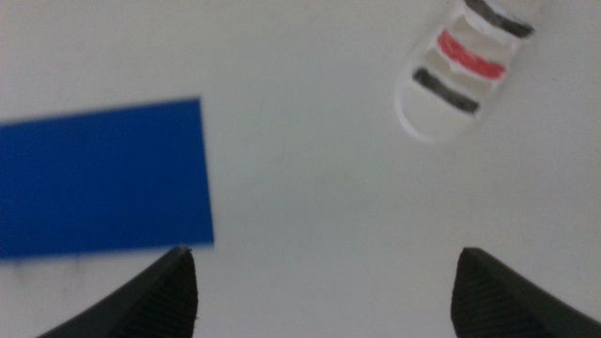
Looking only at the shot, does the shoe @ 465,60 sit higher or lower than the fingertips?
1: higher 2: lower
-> 1
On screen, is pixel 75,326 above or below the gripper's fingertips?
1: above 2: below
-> 2
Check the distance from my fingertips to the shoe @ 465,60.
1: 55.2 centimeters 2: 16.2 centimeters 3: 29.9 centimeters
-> 2
